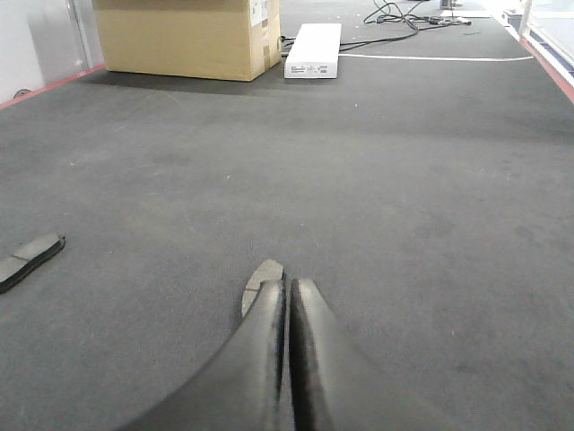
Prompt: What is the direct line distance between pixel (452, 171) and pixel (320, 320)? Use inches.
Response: 26 inches.

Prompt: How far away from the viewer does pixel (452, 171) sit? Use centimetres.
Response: 71 centimetres.

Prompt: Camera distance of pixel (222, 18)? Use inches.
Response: 44 inches.

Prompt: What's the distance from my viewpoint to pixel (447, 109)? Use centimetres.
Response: 96 centimetres.

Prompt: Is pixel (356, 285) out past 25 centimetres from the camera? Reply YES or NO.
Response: YES.

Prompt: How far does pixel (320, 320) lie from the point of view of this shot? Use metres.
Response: 0.09 metres.

